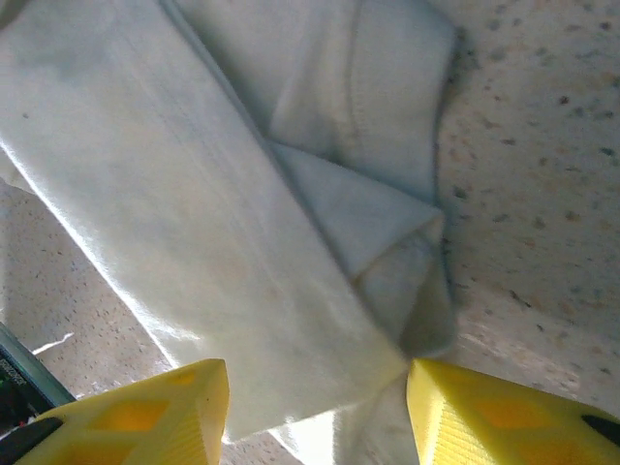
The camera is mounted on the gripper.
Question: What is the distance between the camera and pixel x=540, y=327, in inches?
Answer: 4.1 in.

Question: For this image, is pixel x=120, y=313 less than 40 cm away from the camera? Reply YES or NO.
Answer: YES.

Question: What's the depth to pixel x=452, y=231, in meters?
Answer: 0.109 m.

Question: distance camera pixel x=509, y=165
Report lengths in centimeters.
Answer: 9.6 cm.

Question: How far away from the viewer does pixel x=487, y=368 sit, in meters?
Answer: 0.115 m.

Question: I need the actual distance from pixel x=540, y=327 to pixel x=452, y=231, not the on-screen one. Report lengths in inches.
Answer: 1.4 in.

